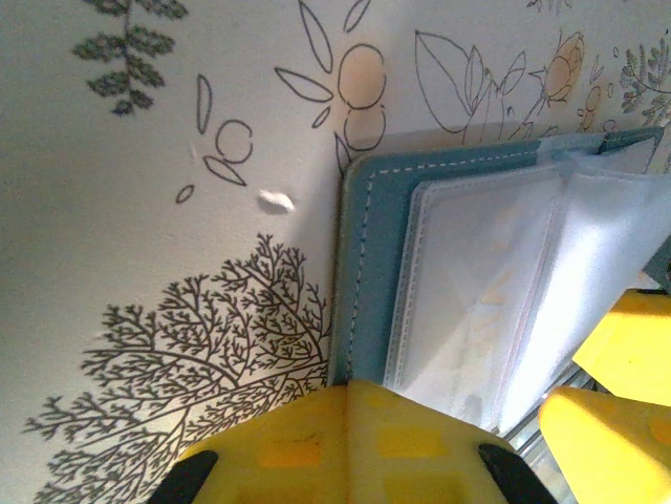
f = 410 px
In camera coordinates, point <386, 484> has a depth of 5.6cm.
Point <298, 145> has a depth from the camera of 6.3cm.
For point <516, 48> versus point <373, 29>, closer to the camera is point <373, 29>.
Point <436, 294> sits 9.7cm from the camera.
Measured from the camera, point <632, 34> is 12.6cm away.
